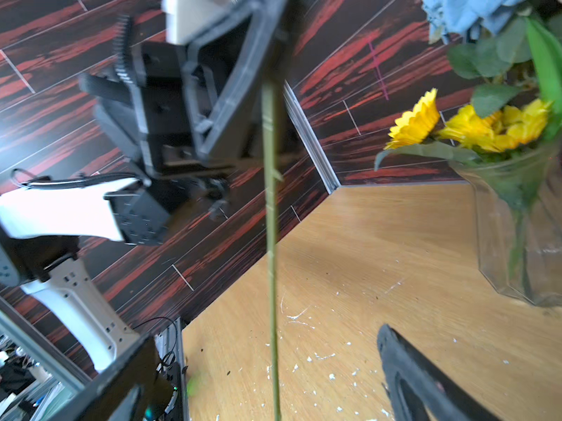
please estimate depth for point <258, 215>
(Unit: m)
0.875 metres
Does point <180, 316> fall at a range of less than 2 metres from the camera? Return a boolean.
True
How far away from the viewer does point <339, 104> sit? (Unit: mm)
733 millimetres
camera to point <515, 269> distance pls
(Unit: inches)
11.5 inches
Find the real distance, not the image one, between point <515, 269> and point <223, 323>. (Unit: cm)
56.8 centimetres
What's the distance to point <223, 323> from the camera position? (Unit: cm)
61.0 centimetres
